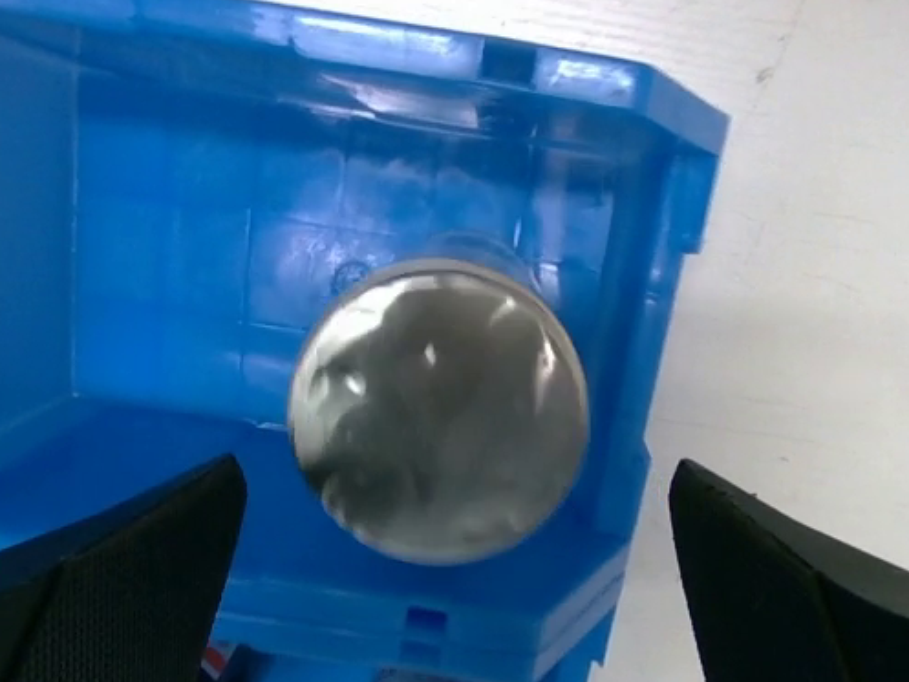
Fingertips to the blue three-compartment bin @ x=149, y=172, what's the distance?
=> around 193 mm
